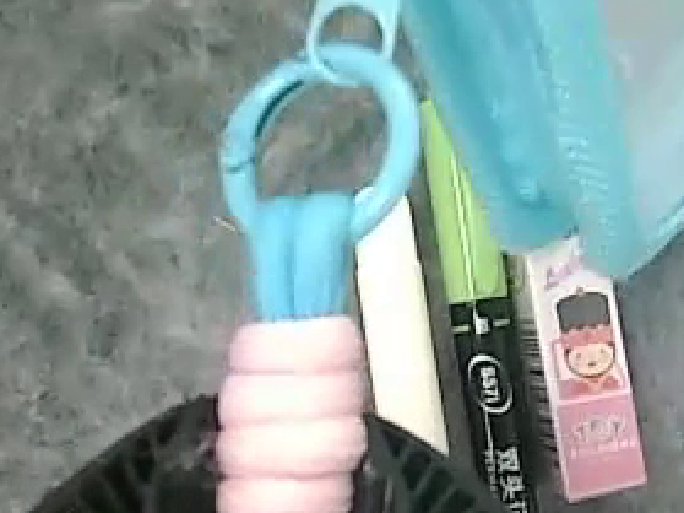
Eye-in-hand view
Measured from the camera, the point at 114,160 is 8.2 inches away.
Straight-line distance, the point at 349,153 to the point at 501,401: 2.2 inches.
The point at 501,401 appears at a camera distance of 8.4 inches.
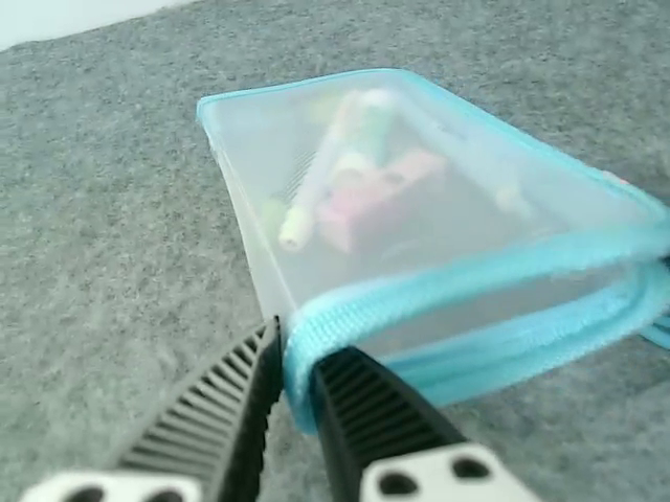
Measured from the camera, the point at 633,97 is 10.1 inches away.
Straight-line distance, the point at 280,448 to the point at 52,98: 10.7 inches.
The point at 280,448 appears at a camera distance of 7.1 inches.
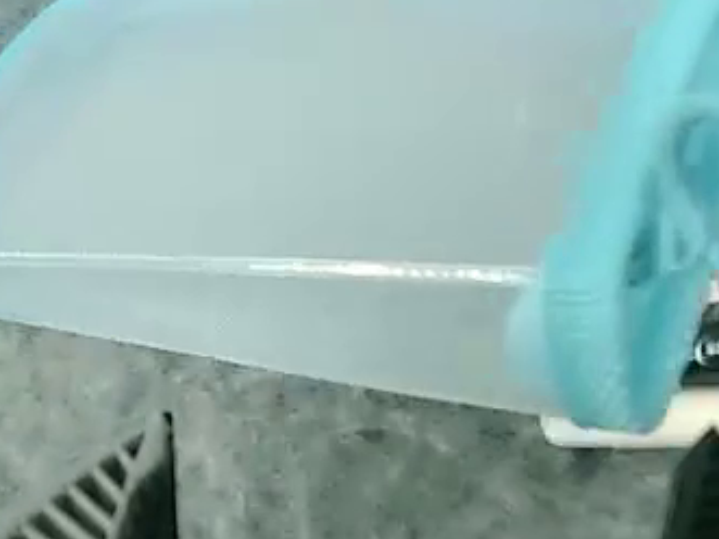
Measured from the camera, the point at 622,398 is 5.5 inches away.
Straight-line distance, the point at 465,531 to the point at 442,522: 0.2 inches.
The point at 229,524 appears at a camera distance of 8.7 inches.
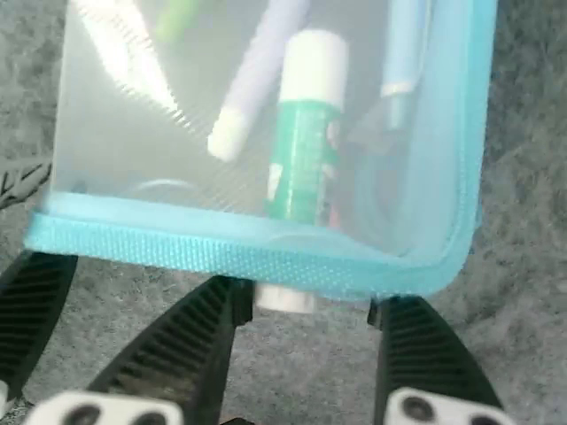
Measured from the camera, the point at 135,314 is 9.6 inches away.
Straight-line distance, the point at 514,388 to the point at 538,393: 0.7 inches.
The point at 538,393 appears at a camera distance of 10.2 inches.
